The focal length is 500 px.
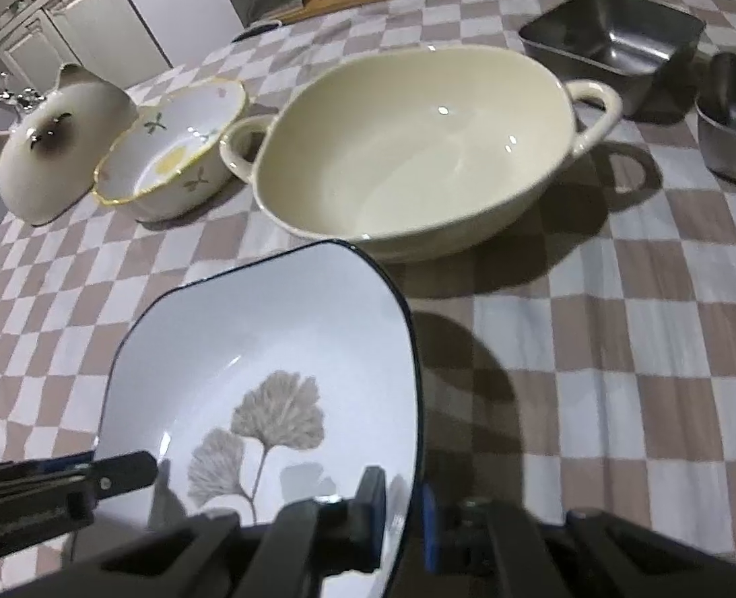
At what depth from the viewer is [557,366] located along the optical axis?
0.211 metres

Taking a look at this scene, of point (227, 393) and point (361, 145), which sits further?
point (361, 145)

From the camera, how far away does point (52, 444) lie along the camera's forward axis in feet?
0.921

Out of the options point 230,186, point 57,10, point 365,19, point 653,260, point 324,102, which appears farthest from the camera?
point 57,10

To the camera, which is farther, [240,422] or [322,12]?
[322,12]

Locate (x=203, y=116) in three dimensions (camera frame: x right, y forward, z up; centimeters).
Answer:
(-15.0, 41.4, 16.8)

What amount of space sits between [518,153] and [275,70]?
296mm

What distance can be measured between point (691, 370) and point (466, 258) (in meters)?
0.127

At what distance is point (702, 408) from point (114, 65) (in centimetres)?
261.9

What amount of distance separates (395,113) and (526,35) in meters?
0.111

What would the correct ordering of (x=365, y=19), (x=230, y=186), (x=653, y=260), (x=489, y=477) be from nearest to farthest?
(x=489, y=477)
(x=653, y=260)
(x=230, y=186)
(x=365, y=19)

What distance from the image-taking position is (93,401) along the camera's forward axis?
289mm

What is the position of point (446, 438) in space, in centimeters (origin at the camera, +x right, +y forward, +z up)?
(3.4, 20.9, -6.0)

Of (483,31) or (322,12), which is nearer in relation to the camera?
(483,31)

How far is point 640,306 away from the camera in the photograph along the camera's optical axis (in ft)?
0.703

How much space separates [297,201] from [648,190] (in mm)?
205

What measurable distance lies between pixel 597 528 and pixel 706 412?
0.492ft

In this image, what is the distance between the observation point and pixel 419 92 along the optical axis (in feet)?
1.028

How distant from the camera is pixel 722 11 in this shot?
1.129 ft

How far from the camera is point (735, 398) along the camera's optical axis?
175 mm

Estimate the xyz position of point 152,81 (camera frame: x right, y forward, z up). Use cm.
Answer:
(-28.6, 57.0, 29.4)

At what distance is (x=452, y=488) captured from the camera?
196 millimetres

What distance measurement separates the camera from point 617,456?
180mm
